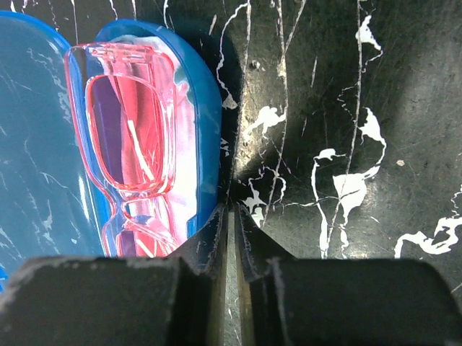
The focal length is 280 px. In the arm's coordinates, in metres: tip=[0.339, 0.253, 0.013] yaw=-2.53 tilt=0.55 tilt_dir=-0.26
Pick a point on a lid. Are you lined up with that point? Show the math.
Lid: pixel (47, 201)
Where the gripper would land: (232, 209)
Gap right in the image ≈ -0.151 m
Gap up in the image ≈ -0.027 m (measured parallel to the ground, though from here the point appears above the landing spot)
Image right, in the arm's axes = (cos(yaw), sin(yaw)) = (cos(-2.53), sin(-2.53)) = (-0.819, -0.574)
Image up, in the arm's axes = (-sin(yaw), cos(yaw)) = (0.574, -0.819)
Move = gap right × image right + gap up × image up = -0.151 × (-0.819, -0.574) + (-0.027) × (0.574, -0.819) = (0.108, 0.109) m
Target = tip + move = (0.339, 0.253) + (0.108, 0.109) = (0.447, 0.362) m
Length of the move = √(0.108² + 0.109²) = 0.153 m
Lined up (within 0.02 m)? 0.153 ≥ 0.02, so no
